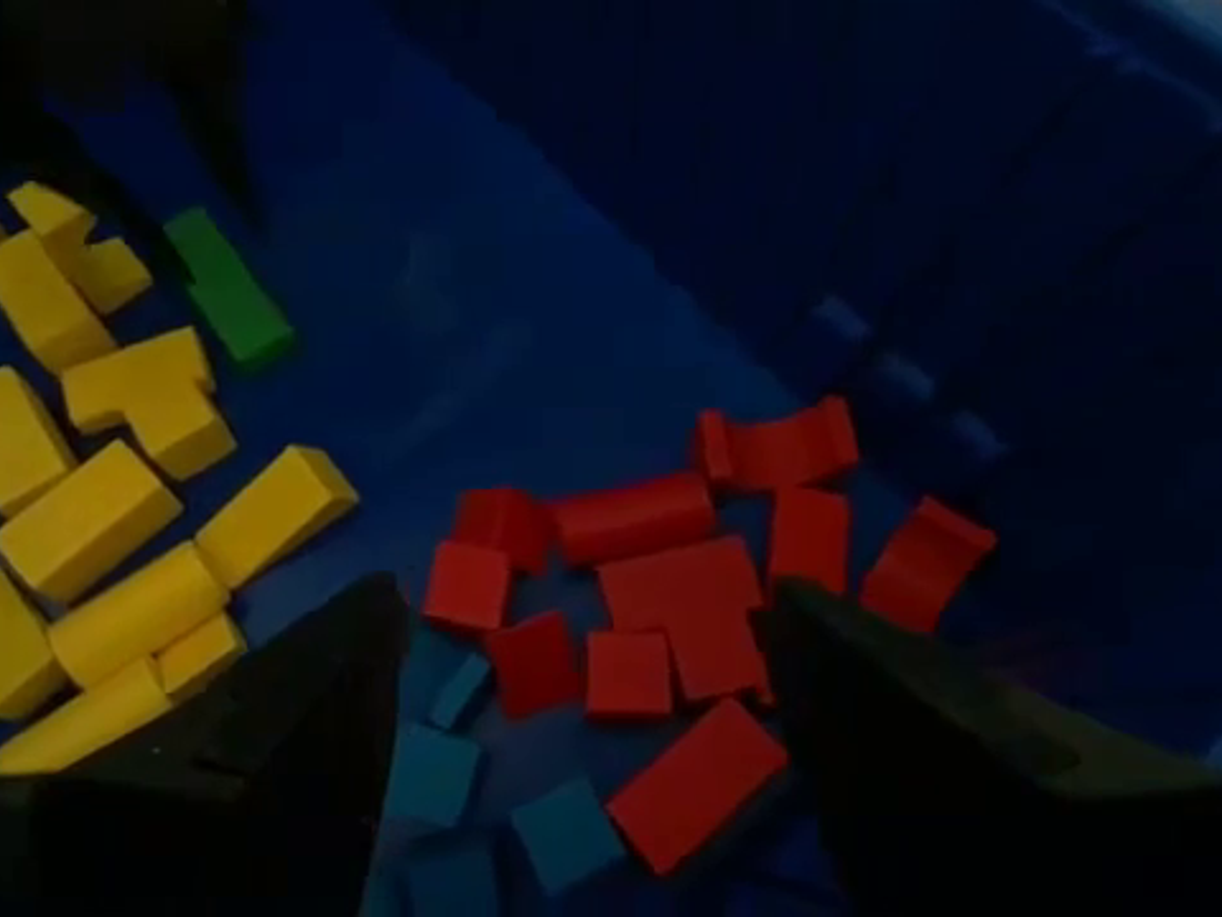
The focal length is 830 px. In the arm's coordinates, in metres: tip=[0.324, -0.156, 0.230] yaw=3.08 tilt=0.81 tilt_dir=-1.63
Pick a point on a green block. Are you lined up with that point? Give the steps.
Green block: at (227, 284)
Spot straight below the gripper: (529, 766)
Gap right in the image ≈ -0.139 m
Gap up in the image ≈ 0.206 m
Image right, in the arm's axes = (cos(yaw), sin(yaw)) = (cos(3.08), sin(3.08)) = (-0.998, 0.062)
Image up, in the arm's axes = (-sin(yaw), cos(yaw)) = (-0.062, -0.998)
Move = gap right × image right + gap up × image up = -0.139 × (-0.998, 0.062) + 0.206 × (-0.062, -0.998) = (0.126, -0.214) m
Goal = tip + move = (0.324, -0.156) + (0.126, -0.214) = (0.450, -0.370) m
Length of the move = √(0.126² + (-0.214)²) = 0.248 m
Lined up (within 0.02 m)? 0.248 ≥ 0.02, so no
